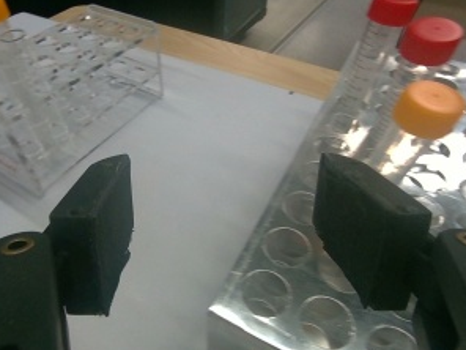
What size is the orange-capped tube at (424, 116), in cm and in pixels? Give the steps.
Physical size ≈ 2.1 cm
Edge pixels: (415, 136), (441, 84)
Apparent size = √((441 − 415)² + (136 − 84)²) = 58 px
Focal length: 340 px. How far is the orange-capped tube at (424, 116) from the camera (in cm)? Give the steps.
Distance = focal length × physical size ÷ apparent size = 340 × 2.1 ÷ 58 = 12.3 cm
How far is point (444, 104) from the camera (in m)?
0.12
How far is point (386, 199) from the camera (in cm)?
7.7
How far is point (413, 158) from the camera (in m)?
0.13
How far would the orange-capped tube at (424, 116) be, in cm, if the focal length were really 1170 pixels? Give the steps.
Distance = focal length × physical size ÷ apparent size = 1170 × 2.1 ÷ 58 = 42.4 cm
